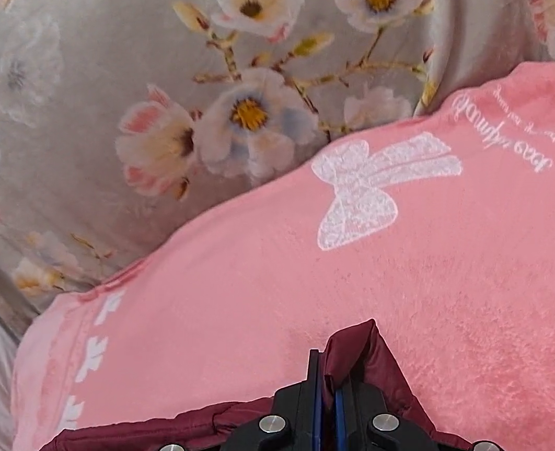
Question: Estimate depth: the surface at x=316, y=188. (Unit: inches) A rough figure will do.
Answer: ~21 in

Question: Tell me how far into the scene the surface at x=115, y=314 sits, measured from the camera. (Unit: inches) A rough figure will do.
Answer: ~24 in

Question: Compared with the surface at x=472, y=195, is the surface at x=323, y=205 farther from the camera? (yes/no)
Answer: yes

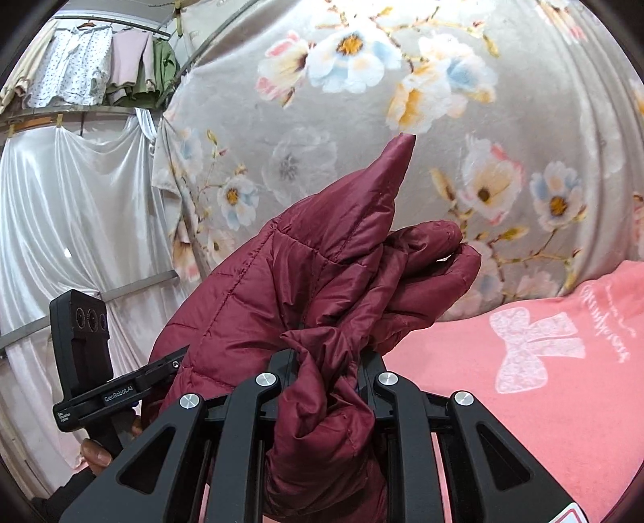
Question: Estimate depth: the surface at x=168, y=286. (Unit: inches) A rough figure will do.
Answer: ~31 in

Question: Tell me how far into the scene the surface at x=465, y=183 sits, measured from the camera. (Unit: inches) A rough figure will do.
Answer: ~18 in

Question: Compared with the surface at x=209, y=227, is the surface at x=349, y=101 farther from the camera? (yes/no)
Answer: no

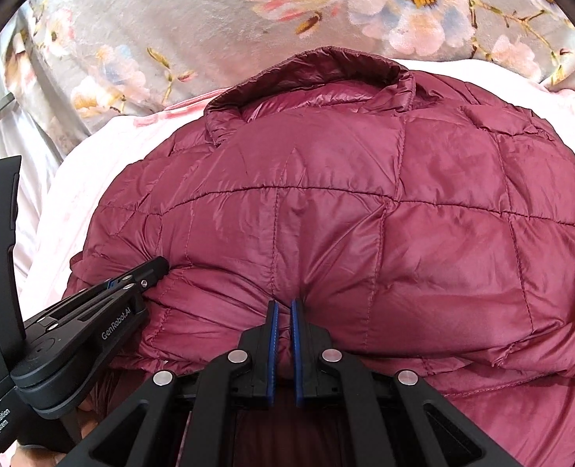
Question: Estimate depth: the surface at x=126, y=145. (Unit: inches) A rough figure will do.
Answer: ~16 in

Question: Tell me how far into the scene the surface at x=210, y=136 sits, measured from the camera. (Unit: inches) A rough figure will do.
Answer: ~10 in

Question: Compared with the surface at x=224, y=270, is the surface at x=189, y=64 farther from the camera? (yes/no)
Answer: yes

